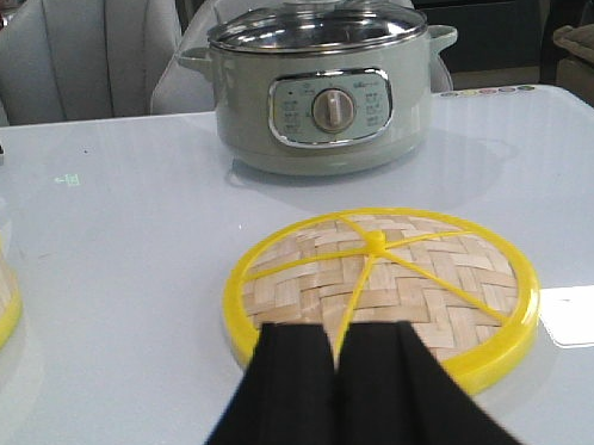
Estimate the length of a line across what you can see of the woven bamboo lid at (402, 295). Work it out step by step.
Real span ≈ 21.4 cm
Edges: (232, 273), (537, 313)
Span in the image = √((537 - 232)² + (313 - 273)²) = 308 px
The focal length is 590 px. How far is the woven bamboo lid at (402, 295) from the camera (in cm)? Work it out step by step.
Distance = focal length · real span / span in the image = 590 · 21.4 / 308 = 41.0 cm
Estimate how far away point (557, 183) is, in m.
0.585
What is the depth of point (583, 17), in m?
2.000
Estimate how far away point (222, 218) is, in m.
0.562
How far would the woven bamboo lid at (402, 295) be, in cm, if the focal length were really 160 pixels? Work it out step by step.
Distance = focal length · real span / span in the image = 160 · 21.4 / 308 = 11.1 cm
